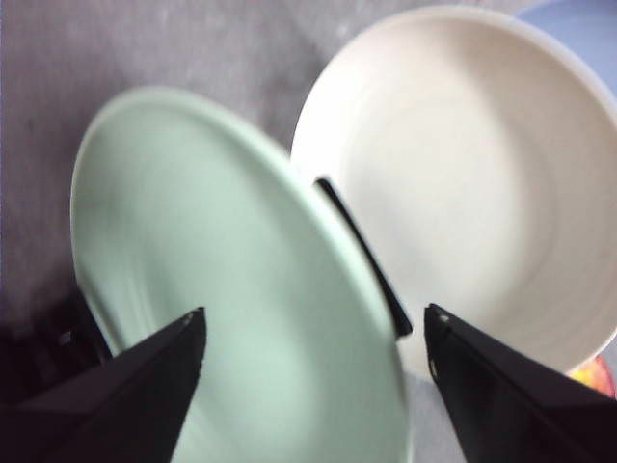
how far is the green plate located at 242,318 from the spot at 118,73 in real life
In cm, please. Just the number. 22.9
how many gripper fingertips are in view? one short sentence Two dark gripper fingertips are in view.
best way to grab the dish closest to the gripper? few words pinch it by the rim
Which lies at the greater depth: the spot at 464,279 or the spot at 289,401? spot at 464,279
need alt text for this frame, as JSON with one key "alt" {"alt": "Wrist camera view of a tilted pale green dish in front of a white bowl on a grey surface"}
